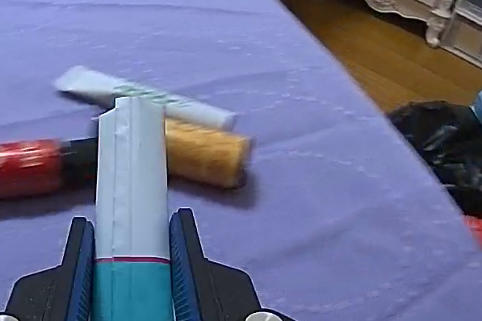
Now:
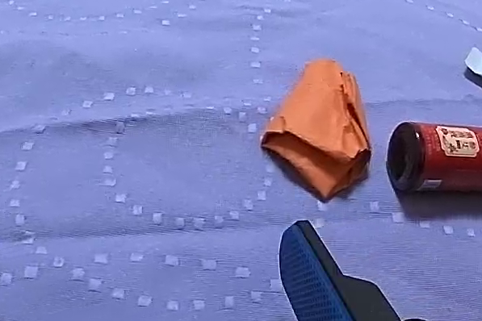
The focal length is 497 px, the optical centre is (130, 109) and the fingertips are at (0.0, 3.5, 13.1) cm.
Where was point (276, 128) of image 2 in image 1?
out of view
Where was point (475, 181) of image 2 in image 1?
[13, 187]
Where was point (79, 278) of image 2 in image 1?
out of view
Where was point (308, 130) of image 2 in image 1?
out of view
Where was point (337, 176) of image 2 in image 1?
out of view
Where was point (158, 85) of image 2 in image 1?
out of view
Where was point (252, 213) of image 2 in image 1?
out of view
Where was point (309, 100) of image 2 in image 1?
out of view
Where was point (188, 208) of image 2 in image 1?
out of view
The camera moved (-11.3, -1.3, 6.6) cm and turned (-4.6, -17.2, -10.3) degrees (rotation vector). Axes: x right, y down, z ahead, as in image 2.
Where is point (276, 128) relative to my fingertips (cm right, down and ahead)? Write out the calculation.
Same point in image 1: out of view, so can't triangulate
Depth: about 16.4 cm
Right of the camera: about 5.0 cm
Down from the camera: about 0.6 cm
Offset = (right, down, depth) - fingertips = (5.0, 0.6, 16.4) - (0.0, 3.5, 13.1) = (5.0, -2.9, 3.3) cm
Would the fingertips close on that exact spot? no
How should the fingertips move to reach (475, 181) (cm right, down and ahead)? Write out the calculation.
Same point in image 1: (13, 187)
Lens distortion: too large to triangulate
Depth: about 14.2 cm
Right of the camera: about 12.1 cm
Down from the camera: about 2.5 cm
Offset = (right, down, depth) - fingertips = (12.1, 2.5, 14.2) - (0.0, 3.5, 13.1) = (12.1, -1.0, 1.1) cm
Would the fingertips close on that exact spot? no
